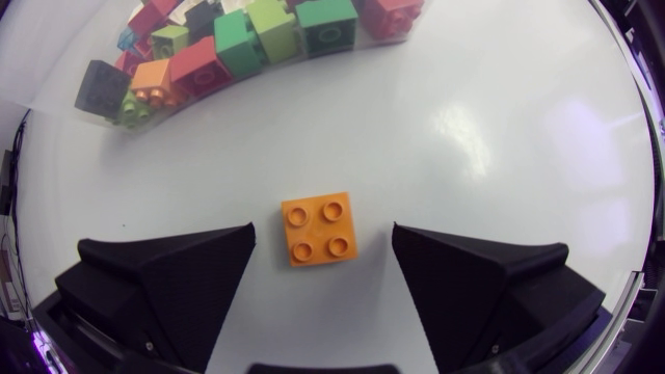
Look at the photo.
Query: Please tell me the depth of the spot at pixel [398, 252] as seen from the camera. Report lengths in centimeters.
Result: The spot at pixel [398, 252] appears at a camera distance of 10.5 cm.
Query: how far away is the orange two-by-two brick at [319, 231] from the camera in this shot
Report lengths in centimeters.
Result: The depth of the orange two-by-two brick at [319, 231] is 10.4 cm.
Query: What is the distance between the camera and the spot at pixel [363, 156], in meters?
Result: Along the camera's viewing axis, the spot at pixel [363, 156] is 0.127 m out.
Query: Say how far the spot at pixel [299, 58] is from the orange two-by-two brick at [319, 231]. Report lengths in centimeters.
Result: The distance from the spot at pixel [299, 58] to the orange two-by-two brick at [319, 231] is 10.3 cm.
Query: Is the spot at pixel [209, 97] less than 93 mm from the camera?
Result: No.
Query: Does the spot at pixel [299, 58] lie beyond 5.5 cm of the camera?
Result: Yes.
